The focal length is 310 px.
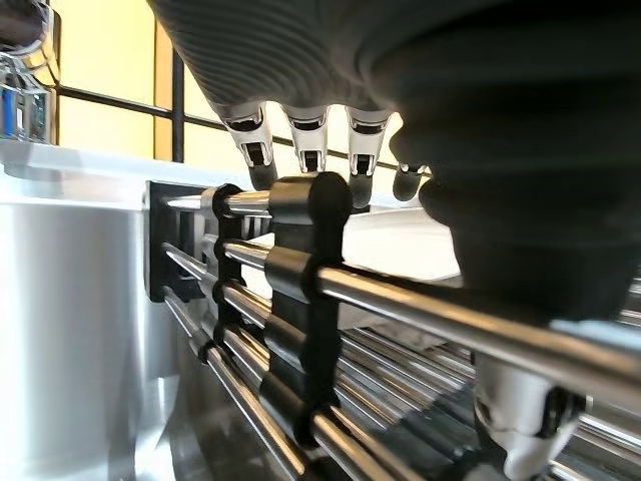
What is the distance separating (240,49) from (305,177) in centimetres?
3.4

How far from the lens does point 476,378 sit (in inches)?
2.81

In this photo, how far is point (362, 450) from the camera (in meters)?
0.082

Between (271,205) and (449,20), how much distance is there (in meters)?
0.066

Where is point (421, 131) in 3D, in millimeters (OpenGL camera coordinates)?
(18, 24, -60)

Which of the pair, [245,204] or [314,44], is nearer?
[314,44]

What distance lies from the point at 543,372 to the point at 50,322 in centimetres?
24.6

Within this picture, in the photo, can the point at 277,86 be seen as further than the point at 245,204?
No

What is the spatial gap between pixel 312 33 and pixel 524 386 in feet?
0.274

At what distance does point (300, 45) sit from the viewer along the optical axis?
7.0 cm

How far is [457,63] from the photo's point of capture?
0.164 feet

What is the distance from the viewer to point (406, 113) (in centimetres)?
6.3

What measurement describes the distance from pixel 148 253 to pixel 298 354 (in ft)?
0.619

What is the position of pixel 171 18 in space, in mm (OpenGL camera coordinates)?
(-31, 49, -64)

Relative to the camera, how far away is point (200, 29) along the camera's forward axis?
0.224 feet

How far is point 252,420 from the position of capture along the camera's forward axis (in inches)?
4.41

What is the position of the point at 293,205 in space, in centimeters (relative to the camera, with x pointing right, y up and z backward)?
(-0.9, 1.5, -9.1)

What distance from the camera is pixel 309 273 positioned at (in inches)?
3.36

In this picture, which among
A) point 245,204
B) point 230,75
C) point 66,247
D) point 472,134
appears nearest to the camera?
point 472,134

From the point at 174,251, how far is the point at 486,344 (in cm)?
20.2

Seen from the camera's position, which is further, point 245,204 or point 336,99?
point 245,204

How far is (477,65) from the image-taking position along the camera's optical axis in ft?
0.159

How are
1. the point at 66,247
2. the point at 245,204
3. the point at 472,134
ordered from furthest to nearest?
the point at 66,247
the point at 245,204
the point at 472,134
